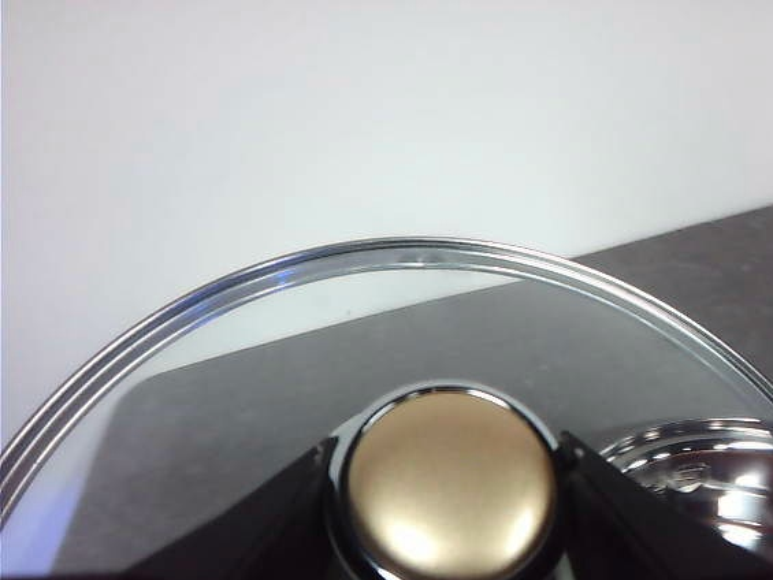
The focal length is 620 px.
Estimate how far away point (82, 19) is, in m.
0.617
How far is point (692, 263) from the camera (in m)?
0.836
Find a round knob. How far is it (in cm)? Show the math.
Pixel: (452, 486)
Edge pixels: (348, 490), (554, 490)
Apparent size = 554 − 348 = 206 px
Real size ≈ 3.4 cm
Depth = focal length × real size / apparent size = 620 × 3.4 / 206 = 10.2 cm
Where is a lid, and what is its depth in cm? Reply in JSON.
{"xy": [445, 356], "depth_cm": 77.2}
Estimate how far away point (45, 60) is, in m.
0.630
